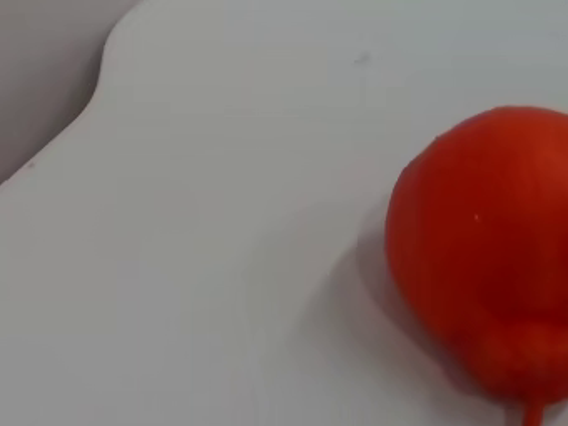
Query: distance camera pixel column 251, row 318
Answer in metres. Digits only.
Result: 0.326
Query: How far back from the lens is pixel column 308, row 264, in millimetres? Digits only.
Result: 342
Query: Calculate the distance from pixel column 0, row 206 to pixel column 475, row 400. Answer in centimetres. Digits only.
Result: 17.6
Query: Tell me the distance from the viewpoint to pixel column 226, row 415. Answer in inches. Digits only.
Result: 11.9
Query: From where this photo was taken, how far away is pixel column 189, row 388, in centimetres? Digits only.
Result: 30.8
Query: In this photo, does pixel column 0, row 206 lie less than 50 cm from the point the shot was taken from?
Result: yes
